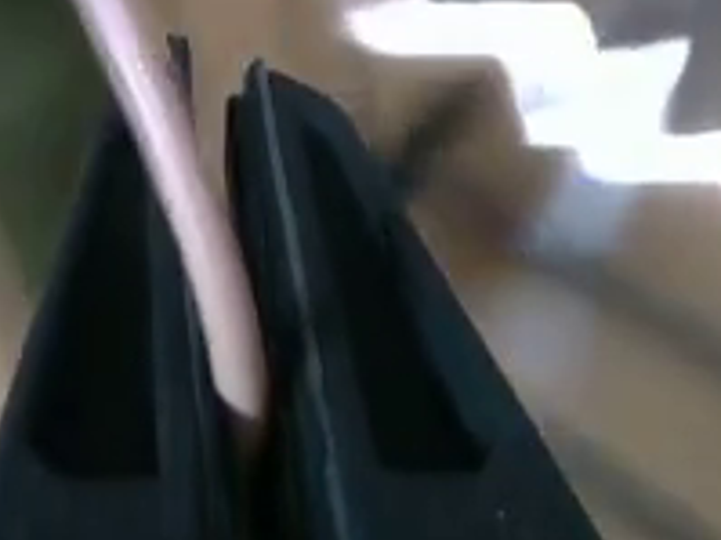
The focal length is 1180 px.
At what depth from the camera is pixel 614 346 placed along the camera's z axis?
1069 millimetres

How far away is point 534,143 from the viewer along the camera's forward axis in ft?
3.74

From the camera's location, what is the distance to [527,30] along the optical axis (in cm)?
114.2

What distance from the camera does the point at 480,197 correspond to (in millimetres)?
1123

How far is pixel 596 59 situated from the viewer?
1.12 meters

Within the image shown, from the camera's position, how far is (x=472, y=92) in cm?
116.1

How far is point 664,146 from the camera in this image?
1.13 meters

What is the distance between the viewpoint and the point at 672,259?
43.03 inches

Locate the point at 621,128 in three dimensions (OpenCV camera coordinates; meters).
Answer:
(0.231, -0.132, 1.140)

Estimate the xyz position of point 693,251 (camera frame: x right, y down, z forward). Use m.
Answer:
(0.278, -0.019, 1.093)

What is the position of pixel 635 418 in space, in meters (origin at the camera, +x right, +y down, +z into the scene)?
(0.218, 0.120, 1.048)

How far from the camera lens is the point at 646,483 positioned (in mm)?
1030
